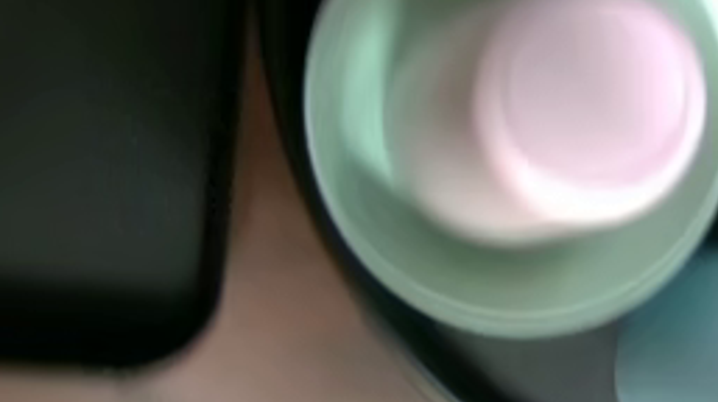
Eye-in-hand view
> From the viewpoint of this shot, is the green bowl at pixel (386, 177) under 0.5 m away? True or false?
True
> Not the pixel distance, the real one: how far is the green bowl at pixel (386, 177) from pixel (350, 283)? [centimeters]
4.5 cm or so.
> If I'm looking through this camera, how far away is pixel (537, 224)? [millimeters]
It's roughly 214 mm from the lens.
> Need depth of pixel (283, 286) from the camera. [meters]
It's 0.289 m away.
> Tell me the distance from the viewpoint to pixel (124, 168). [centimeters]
Around 28.4 cm.
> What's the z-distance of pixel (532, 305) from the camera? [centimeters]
About 24.9 cm from the camera.
